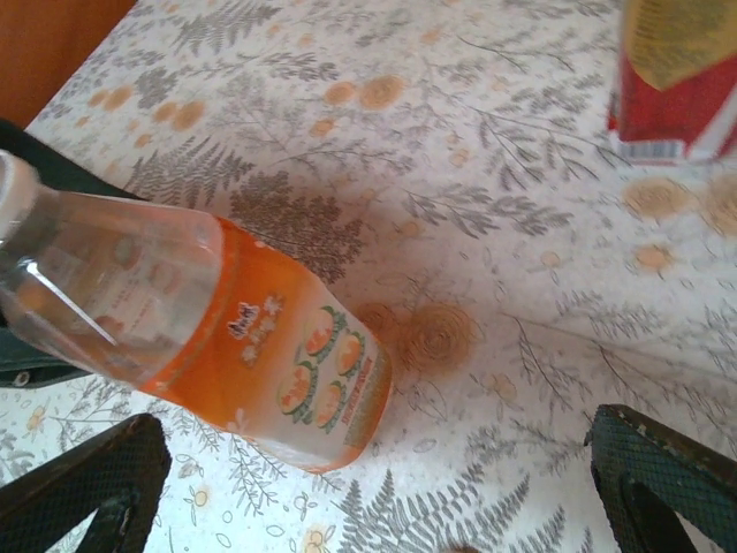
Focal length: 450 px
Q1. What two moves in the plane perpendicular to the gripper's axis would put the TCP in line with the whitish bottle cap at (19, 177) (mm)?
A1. left by 80 mm / up by 48 mm

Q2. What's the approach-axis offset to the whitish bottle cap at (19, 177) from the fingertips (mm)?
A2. about 27 mm

